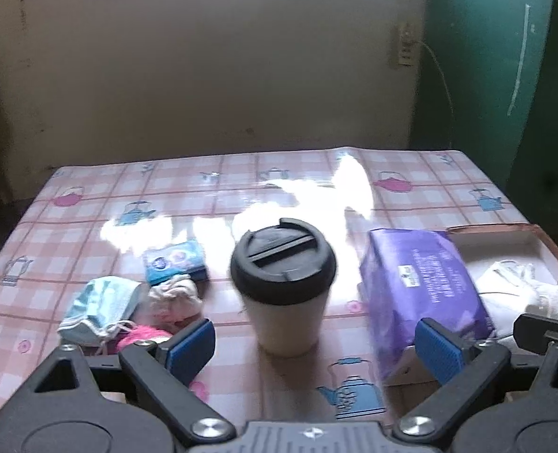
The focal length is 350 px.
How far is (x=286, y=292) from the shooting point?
0.237 m

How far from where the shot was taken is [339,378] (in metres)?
0.297

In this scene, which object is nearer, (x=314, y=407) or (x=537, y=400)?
(x=537, y=400)

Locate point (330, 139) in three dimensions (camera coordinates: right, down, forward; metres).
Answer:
(0.186, -0.324, 1.262)

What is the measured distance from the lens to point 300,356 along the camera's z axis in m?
0.318

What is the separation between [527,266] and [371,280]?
214mm

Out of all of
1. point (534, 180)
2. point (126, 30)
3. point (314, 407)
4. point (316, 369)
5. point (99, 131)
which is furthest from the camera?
point (99, 131)

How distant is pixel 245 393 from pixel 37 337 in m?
0.258

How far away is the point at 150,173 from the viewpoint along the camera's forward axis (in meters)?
0.596

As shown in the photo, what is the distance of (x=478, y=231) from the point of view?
41.4cm

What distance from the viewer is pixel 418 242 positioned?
332mm

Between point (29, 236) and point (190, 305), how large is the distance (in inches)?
13.45

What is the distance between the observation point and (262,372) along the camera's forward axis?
307mm

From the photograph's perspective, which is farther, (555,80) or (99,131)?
(99,131)

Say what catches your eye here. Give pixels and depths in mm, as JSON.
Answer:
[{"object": "blue face mask", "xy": [100, 308], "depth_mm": 329}, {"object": "pale cloth", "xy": [174, 300], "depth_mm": 339}, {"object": "pink checked tablecloth", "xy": [224, 185], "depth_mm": 558}, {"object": "small blue packet", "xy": [175, 260], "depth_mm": 389}, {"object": "black lid", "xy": [283, 283], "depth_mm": 235}, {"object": "purple soft pack", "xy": [419, 280], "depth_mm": 292}]

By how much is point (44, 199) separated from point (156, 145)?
67.4cm

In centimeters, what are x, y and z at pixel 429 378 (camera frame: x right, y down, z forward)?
(13.5, 14.0, 27.8)

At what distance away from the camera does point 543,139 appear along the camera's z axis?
0.665 m
